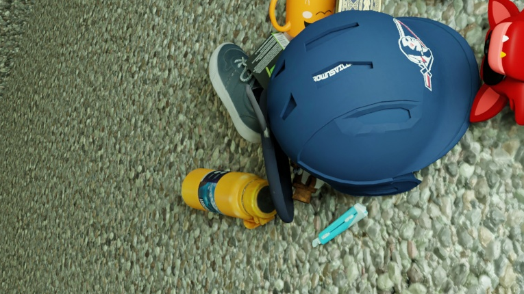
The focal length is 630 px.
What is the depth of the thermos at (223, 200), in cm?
109.1
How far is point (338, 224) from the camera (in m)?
0.897
